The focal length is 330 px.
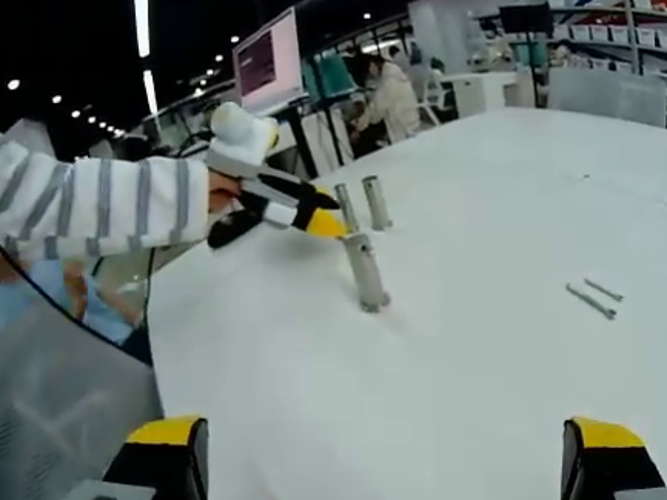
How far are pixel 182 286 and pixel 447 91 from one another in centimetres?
370.4

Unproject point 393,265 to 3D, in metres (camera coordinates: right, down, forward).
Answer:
(0.060, 0.015, 0.323)

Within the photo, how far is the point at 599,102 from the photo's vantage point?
68.7 cm

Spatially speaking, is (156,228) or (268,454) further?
(156,228)

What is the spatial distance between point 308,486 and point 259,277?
268mm

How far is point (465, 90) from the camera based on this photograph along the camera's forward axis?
3.011 meters

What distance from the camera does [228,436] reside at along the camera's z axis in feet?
0.661

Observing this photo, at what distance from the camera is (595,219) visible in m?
0.277

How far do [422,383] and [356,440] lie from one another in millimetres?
57

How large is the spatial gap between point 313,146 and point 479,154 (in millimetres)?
1709

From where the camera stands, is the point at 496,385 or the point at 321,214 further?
the point at 321,214

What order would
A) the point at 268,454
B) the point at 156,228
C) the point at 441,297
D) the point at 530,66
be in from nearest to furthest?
the point at 268,454
the point at 441,297
the point at 156,228
the point at 530,66

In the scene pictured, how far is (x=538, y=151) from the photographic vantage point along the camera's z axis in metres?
0.502

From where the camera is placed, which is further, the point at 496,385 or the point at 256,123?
the point at 256,123

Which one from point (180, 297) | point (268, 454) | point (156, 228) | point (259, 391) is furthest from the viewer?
point (180, 297)

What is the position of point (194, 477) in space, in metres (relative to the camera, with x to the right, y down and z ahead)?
(-0.042, 0.062, 0.070)

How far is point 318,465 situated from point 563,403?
0.153 m

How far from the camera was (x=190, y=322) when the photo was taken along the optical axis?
1.157ft

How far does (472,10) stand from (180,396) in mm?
6073

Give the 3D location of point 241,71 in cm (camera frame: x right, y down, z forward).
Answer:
(-30.5, -56.5, 89.2)

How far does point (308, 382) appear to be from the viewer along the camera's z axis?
0.743 ft

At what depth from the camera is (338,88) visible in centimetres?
183.0

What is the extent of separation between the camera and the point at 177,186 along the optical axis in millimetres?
325
